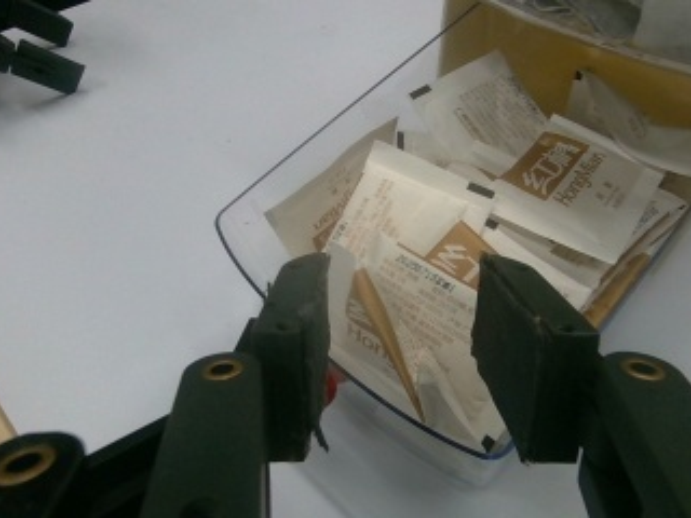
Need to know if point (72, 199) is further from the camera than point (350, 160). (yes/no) Yes
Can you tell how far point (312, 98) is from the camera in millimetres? 319
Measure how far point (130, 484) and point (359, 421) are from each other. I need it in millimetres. 122
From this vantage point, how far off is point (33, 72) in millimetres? 318
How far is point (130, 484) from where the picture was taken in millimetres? 64
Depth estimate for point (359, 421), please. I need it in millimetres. 176
